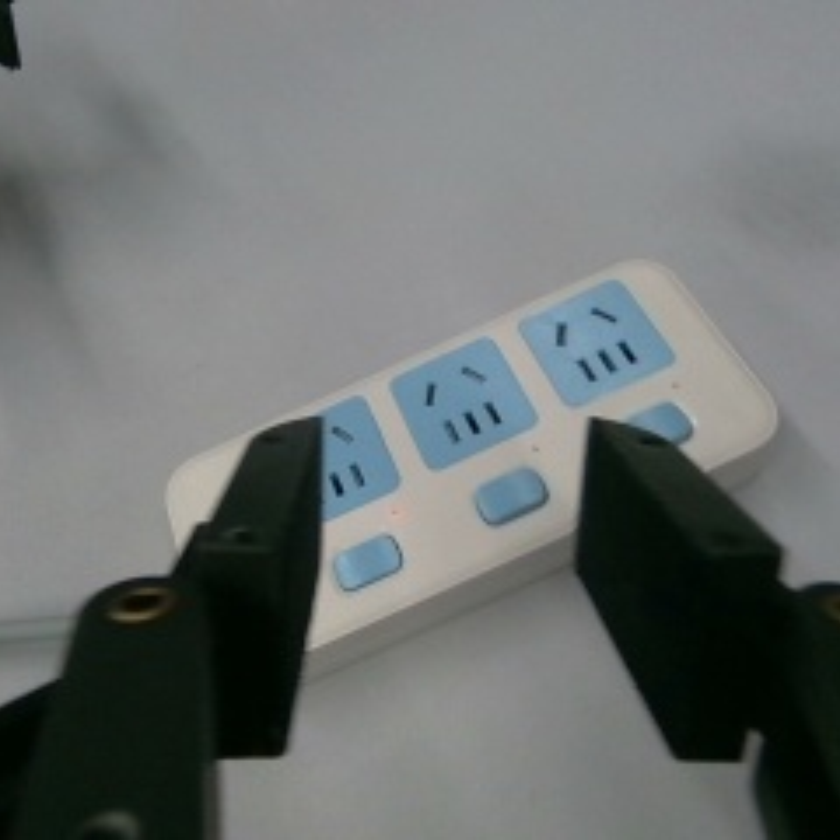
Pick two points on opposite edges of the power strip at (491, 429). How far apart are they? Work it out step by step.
Real span: about 7.2 cm
Opposite edges: (452, 343), (555, 569)
Apparent span = sqrt((555 - 452)^2 + (569 - 343)^2) = 248 px
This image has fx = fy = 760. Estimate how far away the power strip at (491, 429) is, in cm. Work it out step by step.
Distance = focal length * real span / apparent span = 760 * 7.2 / 248 = 22.1 cm
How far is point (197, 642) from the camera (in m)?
0.064
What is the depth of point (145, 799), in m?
0.049
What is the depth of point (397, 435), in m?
0.220
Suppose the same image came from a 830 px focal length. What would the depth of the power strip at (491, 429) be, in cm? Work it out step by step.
Distance = focal length * real span / apparent span = 830 * 7.2 / 248 = 24.1 cm
